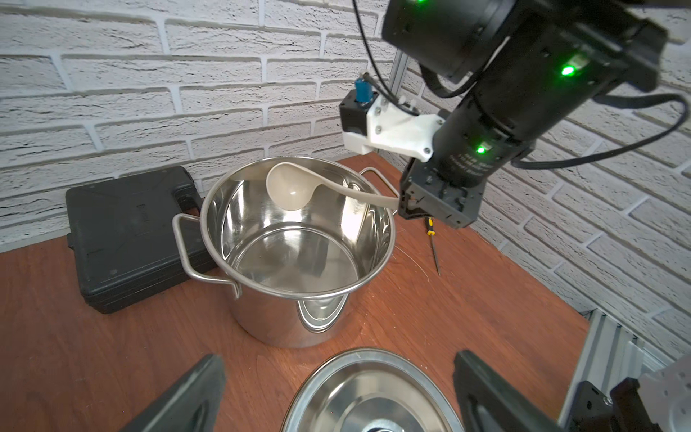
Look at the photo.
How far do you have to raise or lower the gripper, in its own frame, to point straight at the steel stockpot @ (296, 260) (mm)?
down 182

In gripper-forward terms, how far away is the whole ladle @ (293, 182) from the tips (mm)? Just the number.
352

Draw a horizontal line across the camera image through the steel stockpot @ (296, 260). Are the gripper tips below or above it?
Below

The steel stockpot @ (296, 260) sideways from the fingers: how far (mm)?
left 84

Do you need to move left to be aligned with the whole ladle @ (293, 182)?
Yep

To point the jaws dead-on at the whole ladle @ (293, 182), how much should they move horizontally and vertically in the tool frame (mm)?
left 82, then down 47

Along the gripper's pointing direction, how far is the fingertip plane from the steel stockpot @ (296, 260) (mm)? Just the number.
321

